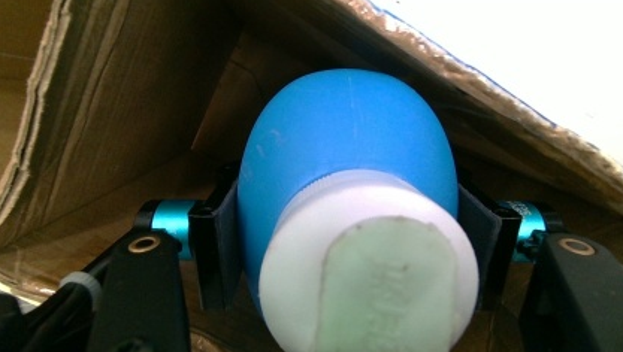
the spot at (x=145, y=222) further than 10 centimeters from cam No
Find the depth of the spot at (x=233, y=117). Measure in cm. Somewhere near 23.3 centimeters.
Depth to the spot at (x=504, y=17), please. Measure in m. Approximately 0.217 meters.
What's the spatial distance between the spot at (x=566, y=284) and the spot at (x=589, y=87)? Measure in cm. That's roughly 23.5 centimeters.
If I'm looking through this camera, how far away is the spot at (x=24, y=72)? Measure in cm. 18.0 centimeters from the camera.
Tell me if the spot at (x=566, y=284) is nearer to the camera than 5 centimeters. No
